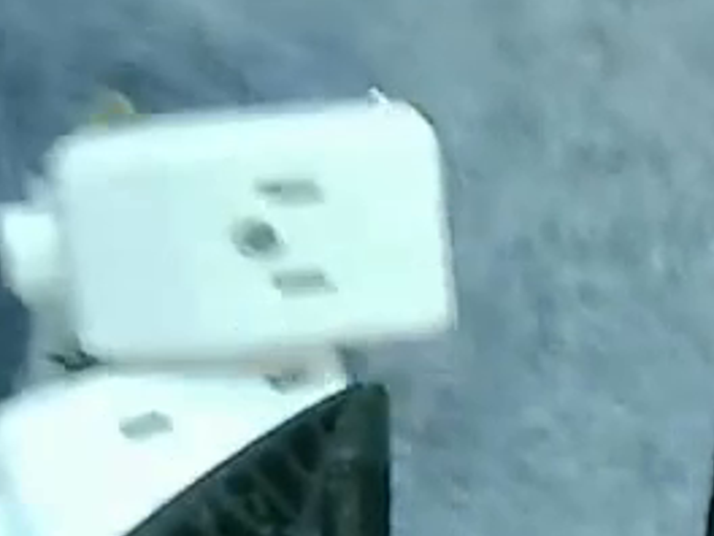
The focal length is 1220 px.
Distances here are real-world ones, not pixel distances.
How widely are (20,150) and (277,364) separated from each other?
0.200 ft

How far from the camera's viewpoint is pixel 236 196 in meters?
0.16

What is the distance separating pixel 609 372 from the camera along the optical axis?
0.615 ft

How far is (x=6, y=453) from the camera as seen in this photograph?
158 millimetres

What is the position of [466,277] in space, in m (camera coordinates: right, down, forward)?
(0.017, 0.002, 0.190)

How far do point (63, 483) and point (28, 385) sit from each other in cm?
4.1

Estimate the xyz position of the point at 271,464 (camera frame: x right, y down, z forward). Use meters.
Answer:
(-0.008, 0.018, 0.118)

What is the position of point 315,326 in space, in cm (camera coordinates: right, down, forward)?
(-0.5, 0.7, 15.8)

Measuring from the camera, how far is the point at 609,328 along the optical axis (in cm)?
18.8

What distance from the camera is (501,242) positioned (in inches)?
7.49

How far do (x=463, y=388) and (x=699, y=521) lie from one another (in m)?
0.04

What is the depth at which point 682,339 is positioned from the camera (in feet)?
0.61

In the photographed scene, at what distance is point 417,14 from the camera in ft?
0.64

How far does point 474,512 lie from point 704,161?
66 millimetres

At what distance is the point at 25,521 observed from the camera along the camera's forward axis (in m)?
0.16

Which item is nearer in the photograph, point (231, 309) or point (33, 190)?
point (231, 309)

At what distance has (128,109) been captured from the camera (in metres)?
0.19

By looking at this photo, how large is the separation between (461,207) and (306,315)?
0.04m

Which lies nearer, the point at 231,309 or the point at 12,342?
the point at 231,309

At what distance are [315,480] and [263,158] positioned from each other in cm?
5.3
